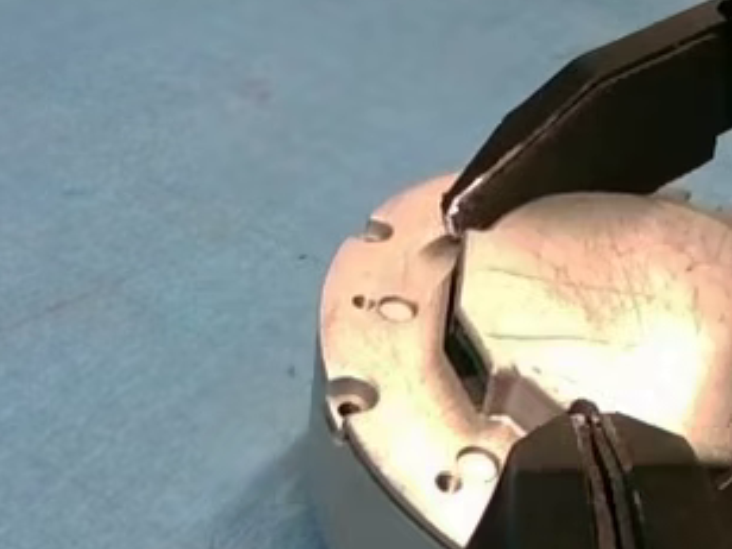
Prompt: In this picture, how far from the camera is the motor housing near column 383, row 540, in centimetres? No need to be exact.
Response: 11 centimetres

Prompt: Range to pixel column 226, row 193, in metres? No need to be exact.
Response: 0.20 metres

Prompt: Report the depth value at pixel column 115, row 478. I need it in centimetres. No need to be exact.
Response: 14 centimetres

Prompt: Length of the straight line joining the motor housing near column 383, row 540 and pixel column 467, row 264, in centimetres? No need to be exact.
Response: 4 centimetres

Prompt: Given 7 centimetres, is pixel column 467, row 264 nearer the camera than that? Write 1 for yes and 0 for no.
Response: 0

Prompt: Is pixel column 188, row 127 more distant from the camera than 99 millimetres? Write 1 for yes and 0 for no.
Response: 1

